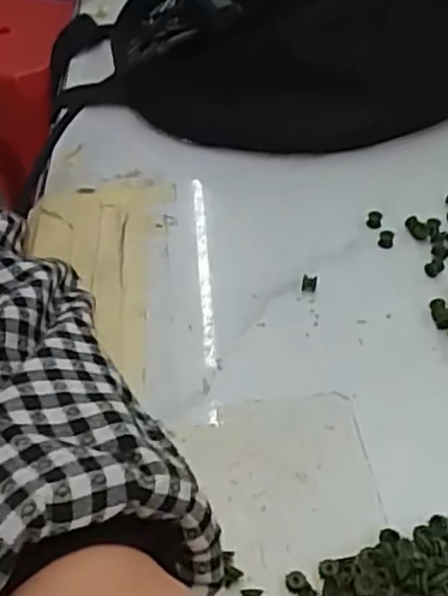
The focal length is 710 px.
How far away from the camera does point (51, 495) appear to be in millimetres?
160

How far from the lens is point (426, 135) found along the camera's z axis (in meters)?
0.419

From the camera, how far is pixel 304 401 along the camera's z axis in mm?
293

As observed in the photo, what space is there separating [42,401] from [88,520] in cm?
3.9

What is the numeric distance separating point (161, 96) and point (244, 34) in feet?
0.235

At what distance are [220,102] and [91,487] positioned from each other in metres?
0.315

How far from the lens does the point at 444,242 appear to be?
0.354m

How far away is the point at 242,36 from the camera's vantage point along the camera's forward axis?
386 mm

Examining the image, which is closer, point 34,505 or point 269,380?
point 34,505

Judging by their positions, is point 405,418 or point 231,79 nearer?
point 405,418

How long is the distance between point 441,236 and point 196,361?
0.142 m

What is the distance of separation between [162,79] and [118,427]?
0.922 ft

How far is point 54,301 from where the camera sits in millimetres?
265

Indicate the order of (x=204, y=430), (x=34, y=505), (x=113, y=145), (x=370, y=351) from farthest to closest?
(x=113, y=145) > (x=370, y=351) > (x=204, y=430) > (x=34, y=505)

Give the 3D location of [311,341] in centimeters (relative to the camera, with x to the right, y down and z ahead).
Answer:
(3.9, 1.9, 31.4)

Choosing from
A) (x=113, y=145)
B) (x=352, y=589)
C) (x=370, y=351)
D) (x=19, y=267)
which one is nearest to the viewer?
(x=352, y=589)

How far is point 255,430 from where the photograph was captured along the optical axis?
283mm

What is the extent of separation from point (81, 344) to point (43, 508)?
0.072 metres

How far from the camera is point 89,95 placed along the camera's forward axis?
1.502 feet

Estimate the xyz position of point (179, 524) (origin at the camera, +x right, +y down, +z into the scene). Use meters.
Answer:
(-0.012, 0.062, 0.192)

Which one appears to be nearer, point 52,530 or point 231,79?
point 52,530

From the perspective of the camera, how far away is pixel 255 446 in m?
0.278

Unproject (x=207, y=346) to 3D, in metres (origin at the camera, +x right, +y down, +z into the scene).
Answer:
(-0.008, 0.022, 0.316)
